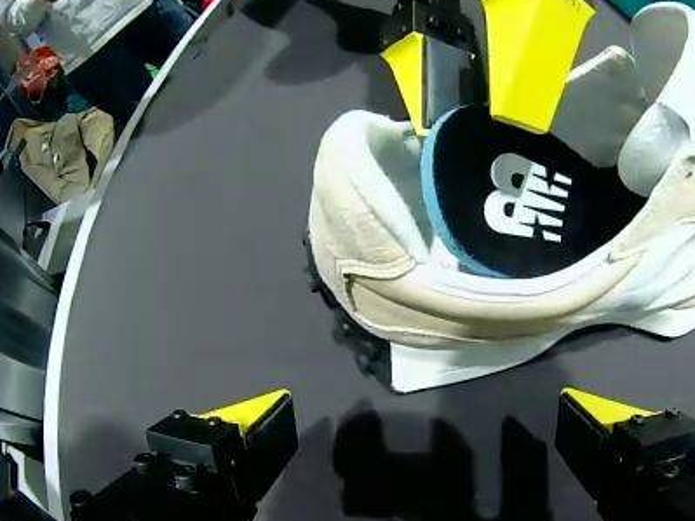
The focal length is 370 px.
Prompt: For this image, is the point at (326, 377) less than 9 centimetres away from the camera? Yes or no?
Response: No.

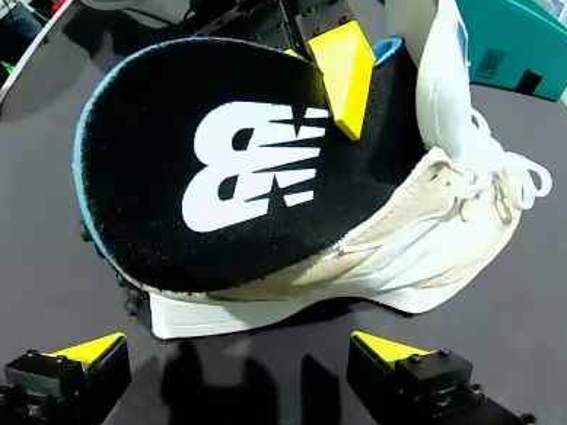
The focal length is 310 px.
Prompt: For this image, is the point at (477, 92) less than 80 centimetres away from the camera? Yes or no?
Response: Yes.

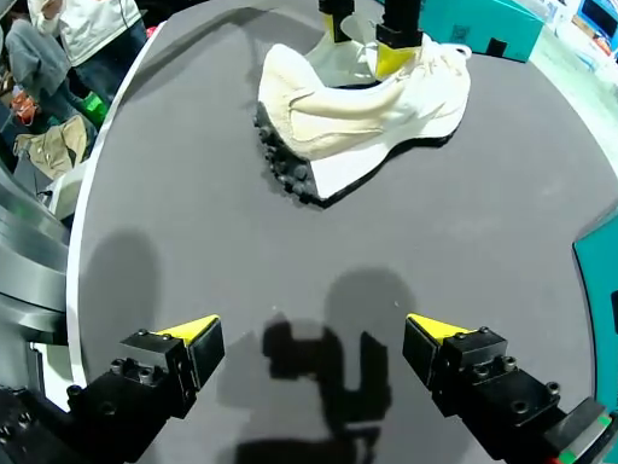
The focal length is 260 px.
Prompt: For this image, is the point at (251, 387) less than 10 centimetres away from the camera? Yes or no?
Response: No.

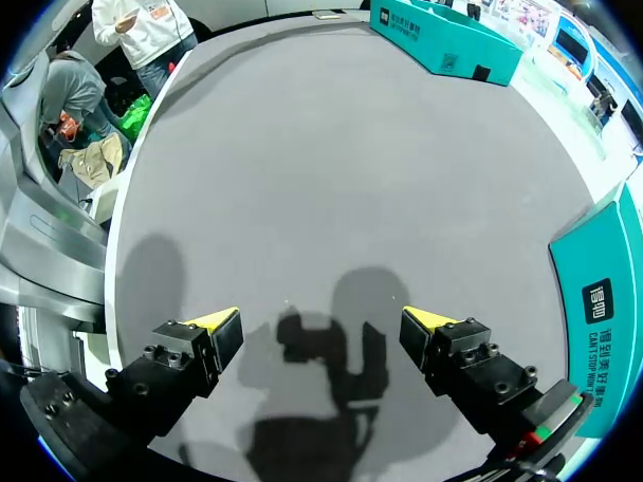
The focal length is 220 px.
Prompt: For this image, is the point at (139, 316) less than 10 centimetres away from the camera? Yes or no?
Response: No.

